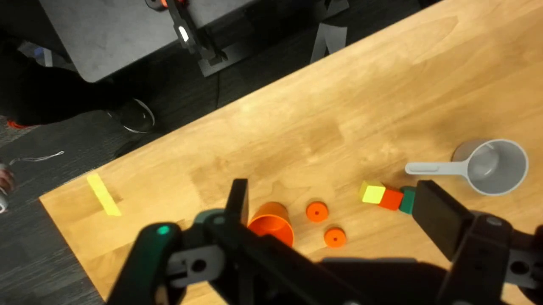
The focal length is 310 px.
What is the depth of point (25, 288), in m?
1.48
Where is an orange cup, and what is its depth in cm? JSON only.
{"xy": [276, 225], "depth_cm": 54.3}
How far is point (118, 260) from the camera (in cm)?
58.5
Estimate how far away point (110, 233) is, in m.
0.57
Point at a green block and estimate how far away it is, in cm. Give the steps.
Location: (408, 189)
Opposite edges: (406, 213), (408, 186)
Apparent size = √((408 − 406)² + (213 − 186)²) = 27 px
Physical size ≈ 4.3 cm
Depth = focal length × physical size ÷ apparent size = 310 × 4.3 ÷ 27 = 49.4 cm
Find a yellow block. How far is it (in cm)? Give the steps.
Location: (372, 189)
Opposite edges: (360, 188), (382, 196)
Apparent size = √((382 − 360)² + (196 − 188)²) = 23 px
Physical size ≈ 3.6 cm
Depth = focal length × physical size ÷ apparent size = 310 × 3.6 ÷ 23 = 48.5 cm
